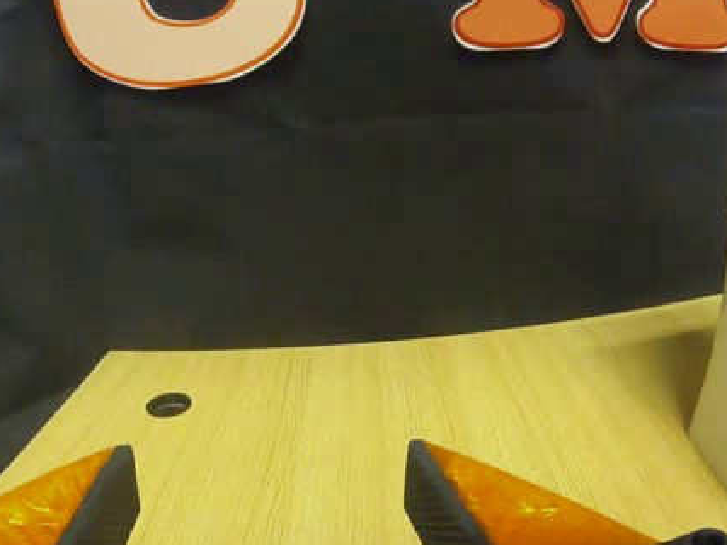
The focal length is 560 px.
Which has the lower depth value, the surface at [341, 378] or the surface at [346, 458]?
The surface at [346, 458] is in front.

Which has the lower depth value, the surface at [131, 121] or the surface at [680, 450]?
The surface at [680, 450] is in front.

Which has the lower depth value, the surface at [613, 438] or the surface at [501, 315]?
The surface at [613, 438] is in front.

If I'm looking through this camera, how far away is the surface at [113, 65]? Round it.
That's 49 cm.

